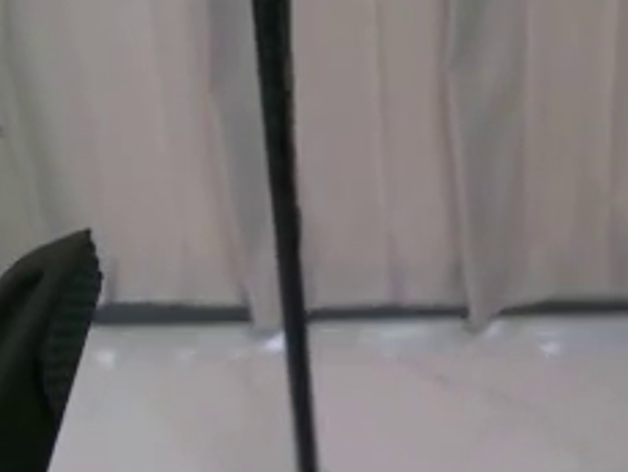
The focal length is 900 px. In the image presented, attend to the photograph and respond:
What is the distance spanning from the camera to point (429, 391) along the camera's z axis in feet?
4.91

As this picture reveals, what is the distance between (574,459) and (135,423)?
2.297ft

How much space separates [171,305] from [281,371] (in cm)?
29.2

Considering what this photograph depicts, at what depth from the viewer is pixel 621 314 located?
1.67 metres

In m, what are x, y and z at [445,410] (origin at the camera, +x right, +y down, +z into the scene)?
(0.221, 0.289, 1.444)

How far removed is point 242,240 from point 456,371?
1.482ft

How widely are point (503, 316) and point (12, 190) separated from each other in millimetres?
937

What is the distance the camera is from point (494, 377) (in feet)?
4.98

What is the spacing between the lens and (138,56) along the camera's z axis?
5.041ft

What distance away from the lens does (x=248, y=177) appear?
5.196 ft

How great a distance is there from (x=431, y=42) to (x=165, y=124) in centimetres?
48.4

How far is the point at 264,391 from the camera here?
5.005 ft

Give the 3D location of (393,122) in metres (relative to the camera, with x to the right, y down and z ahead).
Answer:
(0.146, -0.200, 1.586)

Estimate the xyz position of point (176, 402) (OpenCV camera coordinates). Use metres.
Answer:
(-0.228, 0.283, 1.506)

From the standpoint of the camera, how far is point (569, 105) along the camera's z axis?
156.9 cm

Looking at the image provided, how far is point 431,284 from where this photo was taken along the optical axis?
5.544ft

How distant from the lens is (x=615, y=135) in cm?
158.3

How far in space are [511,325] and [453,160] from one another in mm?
341
